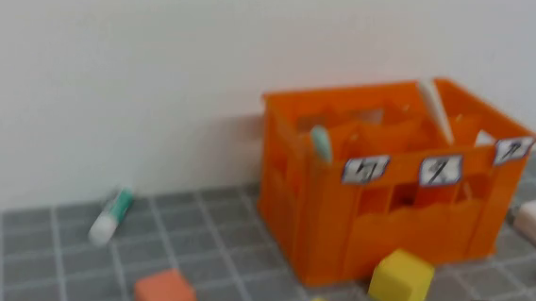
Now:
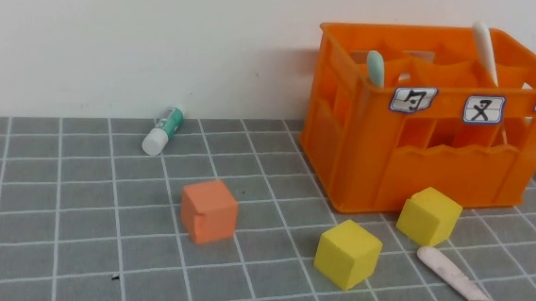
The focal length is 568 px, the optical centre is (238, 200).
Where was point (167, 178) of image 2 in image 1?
[120, 268]
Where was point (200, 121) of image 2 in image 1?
[151, 197]
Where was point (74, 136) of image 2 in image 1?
[14, 231]
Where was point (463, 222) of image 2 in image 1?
[438, 281]
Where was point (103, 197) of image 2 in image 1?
[49, 300]
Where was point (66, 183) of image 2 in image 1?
[8, 287]
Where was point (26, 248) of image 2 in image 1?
out of view
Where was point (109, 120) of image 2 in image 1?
[53, 208]
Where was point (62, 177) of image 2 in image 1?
[4, 281]
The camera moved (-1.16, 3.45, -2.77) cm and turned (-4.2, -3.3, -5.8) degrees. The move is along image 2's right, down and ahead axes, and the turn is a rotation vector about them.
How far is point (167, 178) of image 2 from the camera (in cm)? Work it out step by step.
Match in image 1: (120, 268)
Lens distortion: small
Without the rotation = (120, 268) rotated by (4.2, 3.3, 5.8) degrees = (150, 215)
Disparity in y = 215 − 178 = 37 px
Pixels from centre = 215 − 200 = 15 px
Depth = (focal length × move down − pixels from centre × move ahead) ÷ disparity = (568 × 3.45 − 15 × (-2.77)) ÷ 37 = (1959.6 − (-41.55)) ÷ 37 = 2001.15 ÷ 37 = 54.1 cm
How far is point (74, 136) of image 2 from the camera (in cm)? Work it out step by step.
Match in image 1: (14, 231)
Lens distortion: small
Without the rotation = (14, 231) rotated by (4.2, 3.3, 5.8) degrees = (51, 168)
Disparity in y = 168 − 136 = 32 px
Pixels from centre = 168 − 200 = -32 px
Depth = (focal length × move down − pixels from centre × move ahead) ÷ disparity = (568 × 3.45 − (-32) × (-2.77)) ÷ 32 = (1959.6 − 88.64) ÷ 32 = 1870.96 ÷ 32 = 58.5 cm
